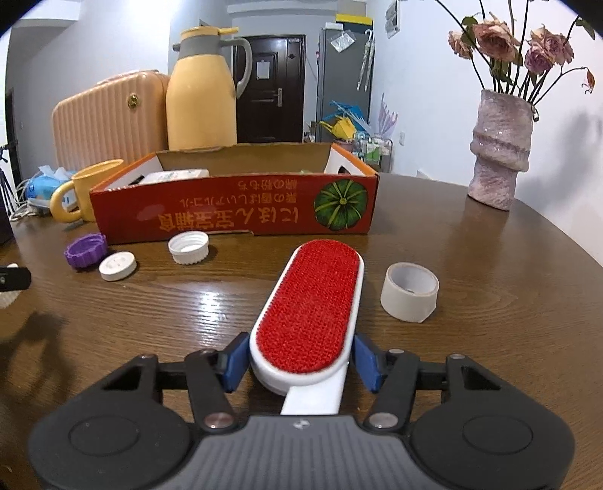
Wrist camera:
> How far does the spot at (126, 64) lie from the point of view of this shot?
182cm
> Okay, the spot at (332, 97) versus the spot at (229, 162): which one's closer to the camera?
the spot at (229, 162)
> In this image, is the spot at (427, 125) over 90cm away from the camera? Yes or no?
yes
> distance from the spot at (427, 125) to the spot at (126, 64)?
286cm
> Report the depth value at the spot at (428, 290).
21cm
